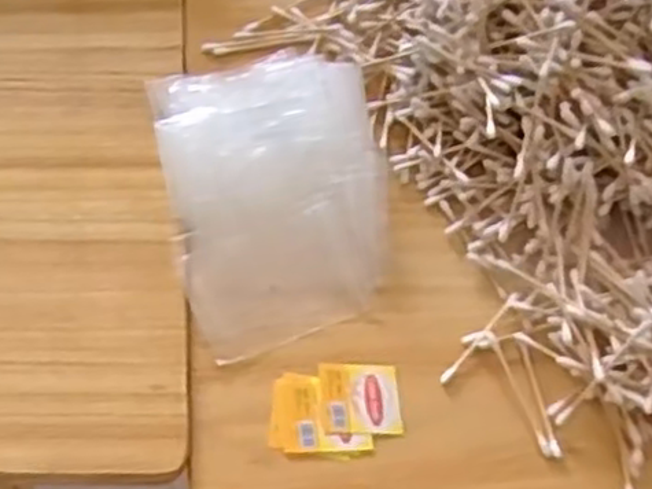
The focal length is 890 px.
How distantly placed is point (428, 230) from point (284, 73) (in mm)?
133

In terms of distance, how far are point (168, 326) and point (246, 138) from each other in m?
0.12

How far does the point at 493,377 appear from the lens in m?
0.51

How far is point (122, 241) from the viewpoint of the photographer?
505 mm

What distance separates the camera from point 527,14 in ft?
1.79

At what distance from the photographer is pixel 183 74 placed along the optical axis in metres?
0.57

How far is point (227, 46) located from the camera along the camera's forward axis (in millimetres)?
591

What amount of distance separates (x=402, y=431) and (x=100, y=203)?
214 millimetres

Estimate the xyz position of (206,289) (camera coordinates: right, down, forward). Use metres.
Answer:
(-0.069, 0.025, 0.502)

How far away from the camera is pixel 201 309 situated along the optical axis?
19.61 inches

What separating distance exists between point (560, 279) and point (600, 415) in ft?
0.25

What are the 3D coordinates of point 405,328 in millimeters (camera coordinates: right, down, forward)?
(42, 47, 513)

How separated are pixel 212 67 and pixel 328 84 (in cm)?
8.6

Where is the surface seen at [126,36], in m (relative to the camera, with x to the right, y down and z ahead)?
(-0.133, -0.139, 0.580)

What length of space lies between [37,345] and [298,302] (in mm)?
149

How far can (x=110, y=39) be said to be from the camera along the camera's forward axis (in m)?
0.58

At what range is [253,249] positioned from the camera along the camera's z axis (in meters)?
0.51

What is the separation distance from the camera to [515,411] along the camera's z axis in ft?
1.65
